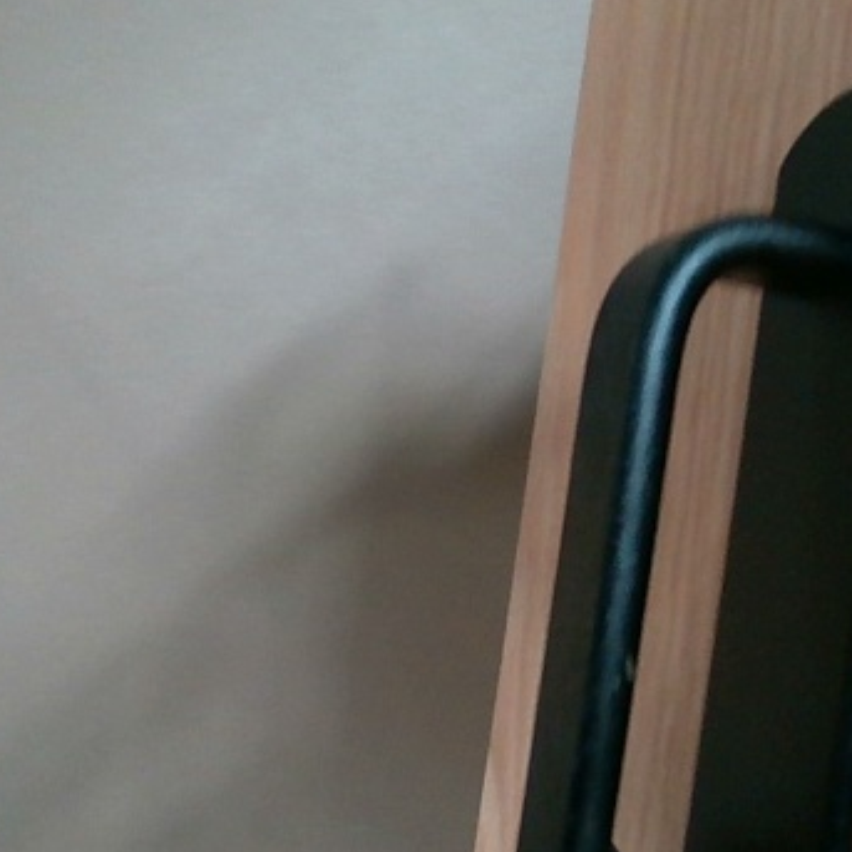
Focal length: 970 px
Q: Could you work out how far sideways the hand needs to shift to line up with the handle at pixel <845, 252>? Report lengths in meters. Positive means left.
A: -0.081
